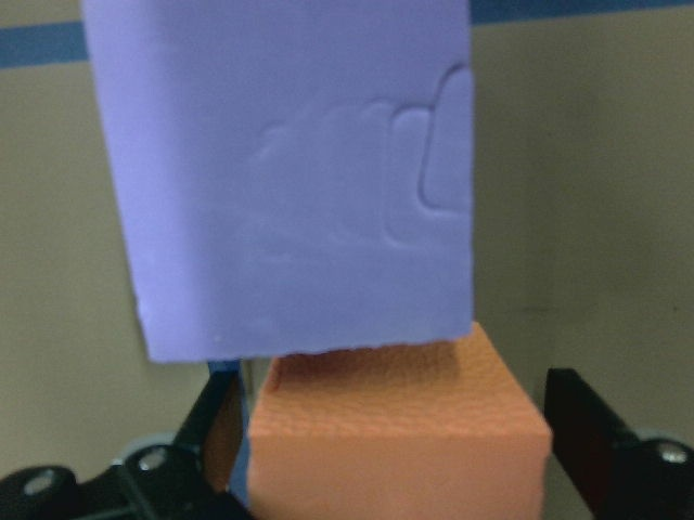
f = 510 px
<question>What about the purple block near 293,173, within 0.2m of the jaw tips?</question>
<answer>Yes</answer>
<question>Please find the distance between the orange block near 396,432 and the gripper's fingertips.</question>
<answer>6.3cm</answer>
